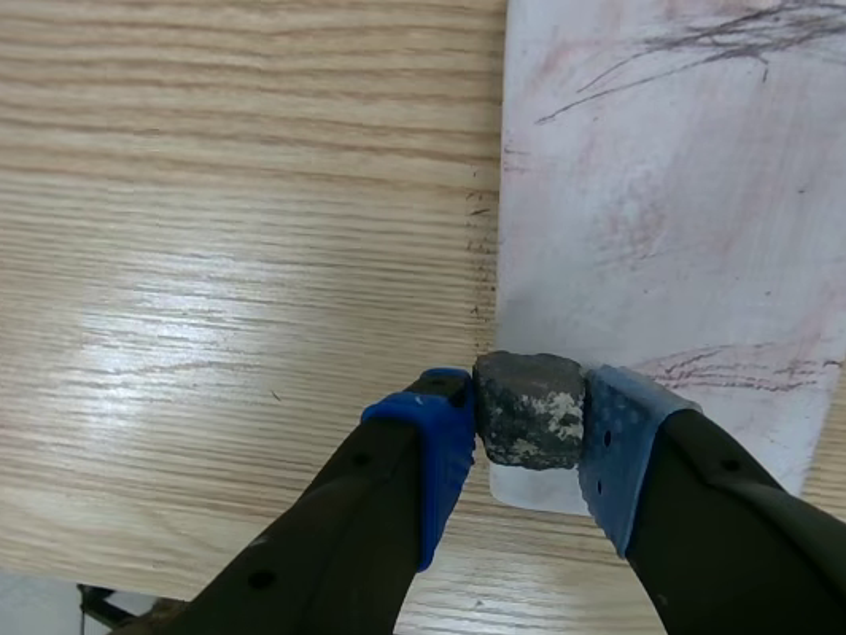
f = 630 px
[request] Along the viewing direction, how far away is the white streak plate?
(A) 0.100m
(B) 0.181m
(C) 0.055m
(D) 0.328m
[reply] A
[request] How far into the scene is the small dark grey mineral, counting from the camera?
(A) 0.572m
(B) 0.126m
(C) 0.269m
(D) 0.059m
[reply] B
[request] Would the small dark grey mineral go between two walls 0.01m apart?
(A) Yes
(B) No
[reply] B
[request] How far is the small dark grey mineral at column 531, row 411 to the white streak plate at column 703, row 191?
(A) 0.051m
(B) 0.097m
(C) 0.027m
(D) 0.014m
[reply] A
